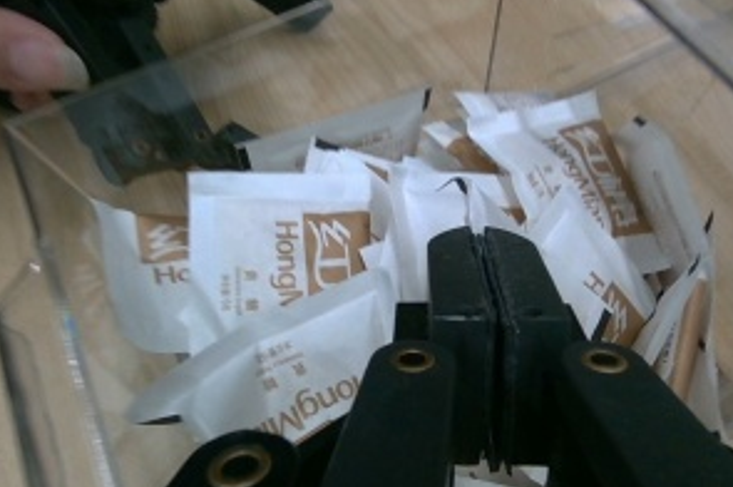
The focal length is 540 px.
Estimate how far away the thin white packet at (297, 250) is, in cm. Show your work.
True size ≈ 4.3 cm
Edges: (192, 250), (359, 250)
Size in the image = 359 - 192 = 167 px
Depth = focal length · true size / size in the image = 540 · 4.3 / 167 = 13.9 cm
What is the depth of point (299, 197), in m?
0.153
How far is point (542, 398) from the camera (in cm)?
7.8
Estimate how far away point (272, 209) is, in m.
0.149
